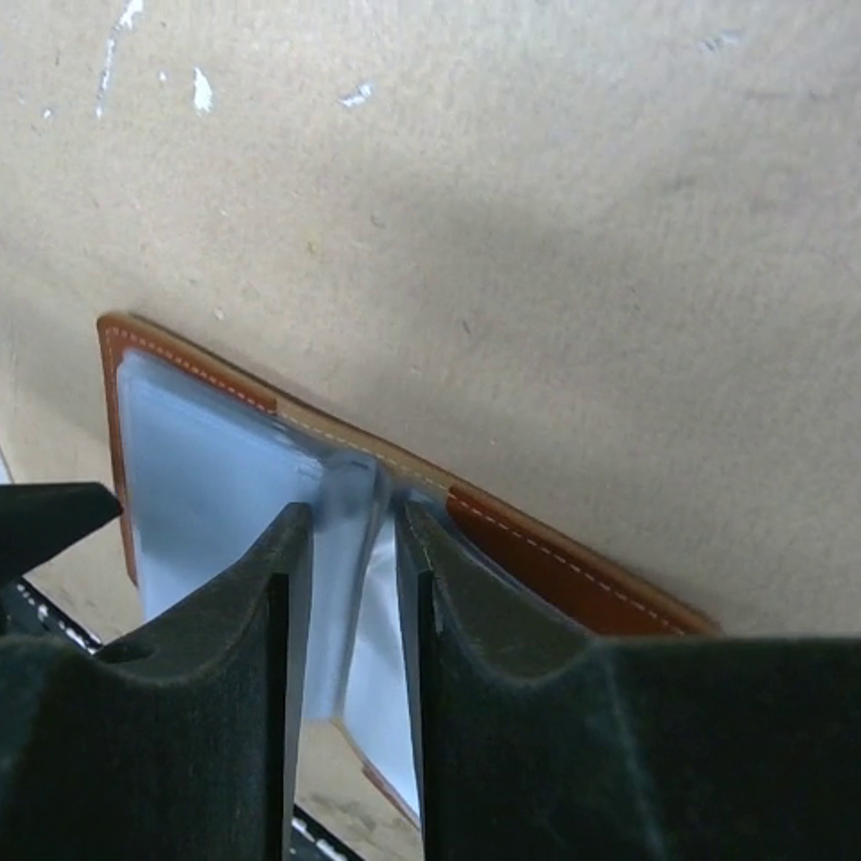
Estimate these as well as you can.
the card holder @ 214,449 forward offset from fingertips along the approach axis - 0.016 m
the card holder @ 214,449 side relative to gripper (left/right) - left
